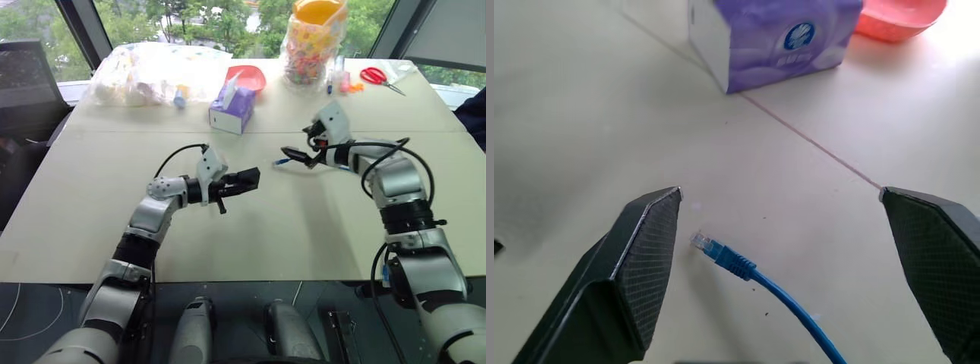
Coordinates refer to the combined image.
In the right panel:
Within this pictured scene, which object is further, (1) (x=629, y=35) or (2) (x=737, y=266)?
(1) (x=629, y=35)

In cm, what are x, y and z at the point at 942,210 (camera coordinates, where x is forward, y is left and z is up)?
(7.3, -5.1, -0.7)

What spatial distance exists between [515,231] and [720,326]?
0.123 meters

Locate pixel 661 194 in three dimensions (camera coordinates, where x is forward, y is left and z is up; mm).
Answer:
(88, 21, -4)

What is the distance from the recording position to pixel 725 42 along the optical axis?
0.219 meters

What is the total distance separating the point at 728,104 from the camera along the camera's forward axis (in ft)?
0.789

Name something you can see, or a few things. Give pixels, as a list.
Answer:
- blue Ethernet cable [775,292]

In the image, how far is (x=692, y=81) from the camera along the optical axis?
252 mm

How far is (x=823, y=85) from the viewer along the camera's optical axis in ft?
0.874

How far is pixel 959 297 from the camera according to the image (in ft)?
0.210

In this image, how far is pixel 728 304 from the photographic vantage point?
15.1 cm

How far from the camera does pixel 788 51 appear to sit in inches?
9.53

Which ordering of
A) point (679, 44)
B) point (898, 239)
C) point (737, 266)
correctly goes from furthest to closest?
point (679, 44), point (737, 266), point (898, 239)

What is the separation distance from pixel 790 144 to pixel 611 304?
0.605 feet

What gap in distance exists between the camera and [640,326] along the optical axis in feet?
0.214

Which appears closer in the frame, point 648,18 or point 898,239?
point 898,239

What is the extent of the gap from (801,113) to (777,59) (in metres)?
0.048
